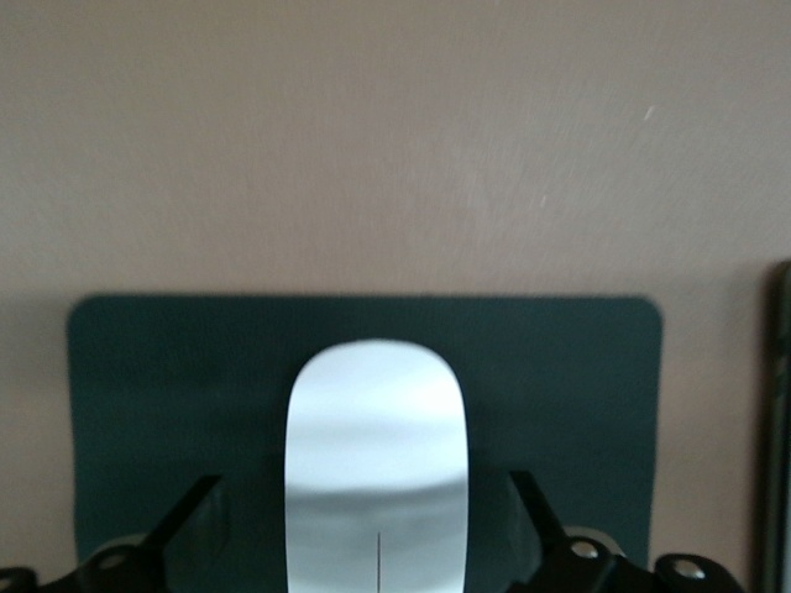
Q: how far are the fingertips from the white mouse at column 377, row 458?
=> About 1.2 centimeters straight-line.
